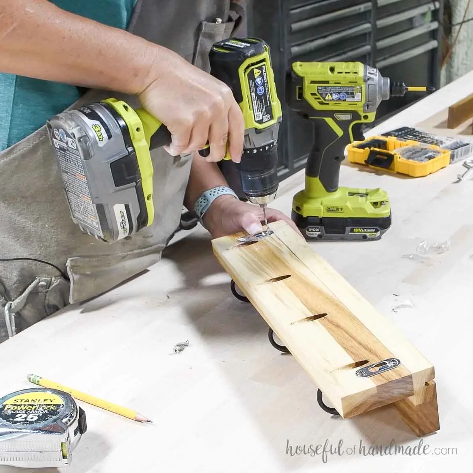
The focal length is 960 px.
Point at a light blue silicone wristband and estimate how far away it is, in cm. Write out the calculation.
Pixel: (210, 199)
Endpoints: (194, 211), (229, 187)
Apparent size = √((229 − 194)² + (211 − 187)²) = 42 px
Physical size ≈ 5.6 cm
Distance from the camera = focal length × physical size ÷ apparent size = 960 × 5.6 ÷ 42 = 128.0 cm
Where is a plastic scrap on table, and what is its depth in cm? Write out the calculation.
Pixel: (428, 250)
Endpoints: (403, 257), (449, 243)
Apparent size = √((449 − 403)² + (257 − 243)²) = 48 px
Physical size ≈ 6.0 cm
Distance from the camera = focal length × physical size ÷ apparent size = 960 × 6.0 ÷ 48 = 120.0 cm
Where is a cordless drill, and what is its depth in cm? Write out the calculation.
Pixel: (131, 136)
Endpoints: (65, 187), (275, 96)
Apparent size = √((275 − 65)² + (187 − 96)²) = 229 px
Physical size ≈ 24.4 cm
Distance from the camera = focal length × physical size ÷ apparent size = 960 × 24.4 ÷ 229 = 102.3 cm
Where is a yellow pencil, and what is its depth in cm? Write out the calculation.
Pixel: (88, 398)
Endpoints: (27, 376), (152, 421)
Apparent size = √((152 − 27)² + (421 − 376)²) = 133 px
Physical size ≈ 13.1 cm
Distance from the camera = focal length × physical size ÷ apparent size = 960 × 13.1 ÷ 133 = 94.6 cm
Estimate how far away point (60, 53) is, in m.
0.95
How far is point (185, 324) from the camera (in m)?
1.07
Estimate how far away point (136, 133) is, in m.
1.00
